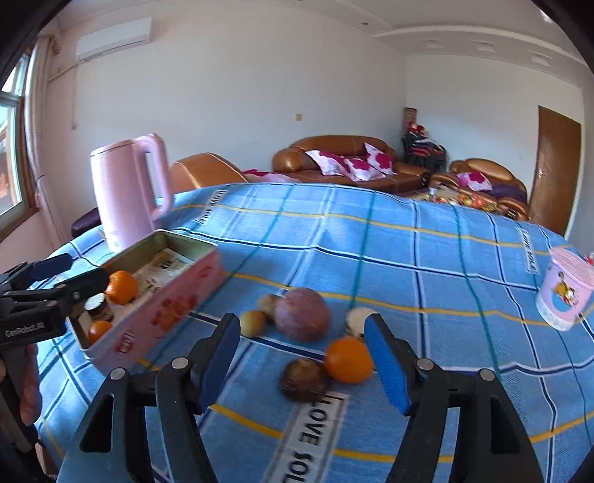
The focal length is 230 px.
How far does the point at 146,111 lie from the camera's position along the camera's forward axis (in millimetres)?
1588

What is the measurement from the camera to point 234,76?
6.339ft

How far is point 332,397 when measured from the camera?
142 millimetres

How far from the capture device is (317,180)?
6.514 ft

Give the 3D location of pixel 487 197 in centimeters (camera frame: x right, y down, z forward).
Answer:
(236.1, -59.7, 210.0)

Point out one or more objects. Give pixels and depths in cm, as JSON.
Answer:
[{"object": "tin", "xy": [156, 317], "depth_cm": 18.5}, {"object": "blue checked tablecloth", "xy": [429, 261], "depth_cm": 28.6}, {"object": "orange", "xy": [349, 359], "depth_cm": 14.8}]

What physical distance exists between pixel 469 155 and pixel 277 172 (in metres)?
3.224

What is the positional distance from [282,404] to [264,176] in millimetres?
1453

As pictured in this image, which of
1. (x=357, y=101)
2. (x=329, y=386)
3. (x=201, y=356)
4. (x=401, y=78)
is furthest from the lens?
(x=401, y=78)

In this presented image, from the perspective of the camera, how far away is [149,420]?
11.0 centimetres

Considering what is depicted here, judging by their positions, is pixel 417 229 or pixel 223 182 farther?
pixel 223 182

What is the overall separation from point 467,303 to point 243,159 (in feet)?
8.220

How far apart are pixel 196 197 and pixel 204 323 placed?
354 millimetres

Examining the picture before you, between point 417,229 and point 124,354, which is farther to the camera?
point 417,229

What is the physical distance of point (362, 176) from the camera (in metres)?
2.358

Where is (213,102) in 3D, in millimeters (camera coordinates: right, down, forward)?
(-856, -1434, 1939)

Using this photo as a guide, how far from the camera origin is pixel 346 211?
374mm

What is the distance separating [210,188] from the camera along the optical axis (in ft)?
1.629
